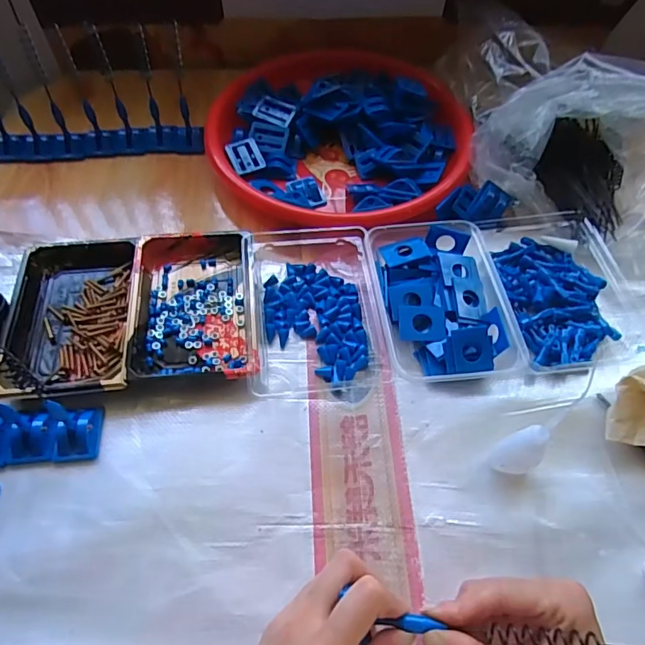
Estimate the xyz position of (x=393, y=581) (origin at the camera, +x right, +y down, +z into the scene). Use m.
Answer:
(0.049, 0.180, 0.342)

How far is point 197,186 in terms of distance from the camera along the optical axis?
0.562 m

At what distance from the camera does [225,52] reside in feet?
2.260

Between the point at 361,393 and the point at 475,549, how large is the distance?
0.145 meters

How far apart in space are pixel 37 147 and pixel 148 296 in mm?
278

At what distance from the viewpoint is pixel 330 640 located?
10.09 inches

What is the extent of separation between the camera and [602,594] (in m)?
0.344

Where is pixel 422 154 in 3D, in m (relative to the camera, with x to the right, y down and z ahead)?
(0.115, -0.193, 0.566)

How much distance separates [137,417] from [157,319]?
0.094 metres

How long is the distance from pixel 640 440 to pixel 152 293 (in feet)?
1.437

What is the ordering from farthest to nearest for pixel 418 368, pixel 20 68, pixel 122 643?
pixel 20 68 > pixel 418 368 > pixel 122 643

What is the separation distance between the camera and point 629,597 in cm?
34.1

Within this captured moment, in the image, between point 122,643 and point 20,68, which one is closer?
point 122,643

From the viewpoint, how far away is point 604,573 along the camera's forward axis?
1.150 feet

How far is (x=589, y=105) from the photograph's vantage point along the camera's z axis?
486mm

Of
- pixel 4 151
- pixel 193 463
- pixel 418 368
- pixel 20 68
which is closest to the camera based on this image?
pixel 193 463

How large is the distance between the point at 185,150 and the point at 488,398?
444 mm

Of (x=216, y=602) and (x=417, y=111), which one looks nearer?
(x=216, y=602)

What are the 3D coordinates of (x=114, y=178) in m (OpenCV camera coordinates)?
(-0.243, -0.167, 0.576)

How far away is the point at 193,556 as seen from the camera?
350mm

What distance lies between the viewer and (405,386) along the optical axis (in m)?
0.426

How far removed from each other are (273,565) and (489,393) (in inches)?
8.88

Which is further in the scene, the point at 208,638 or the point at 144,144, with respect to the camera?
the point at 144,144
